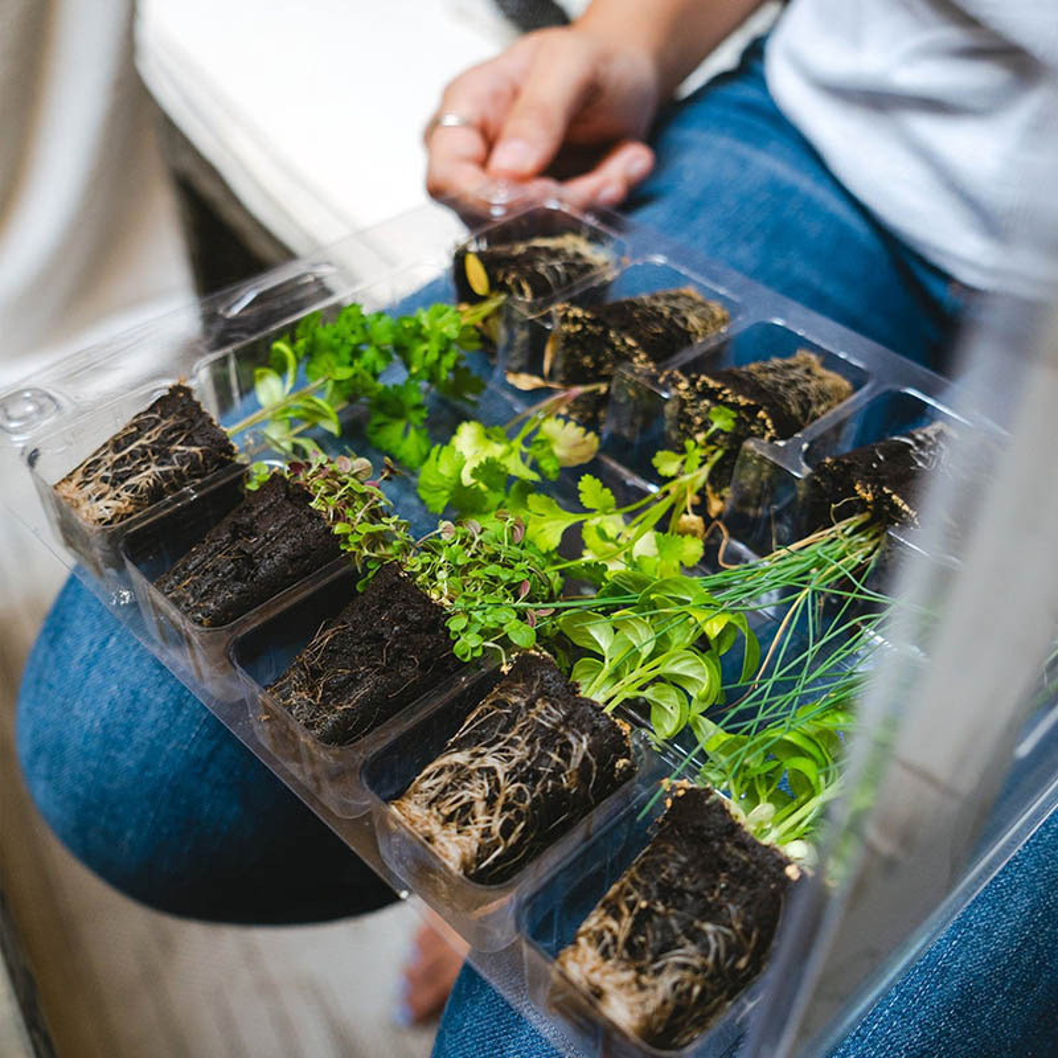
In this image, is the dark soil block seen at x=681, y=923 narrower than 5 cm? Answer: yes
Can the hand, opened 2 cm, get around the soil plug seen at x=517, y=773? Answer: no
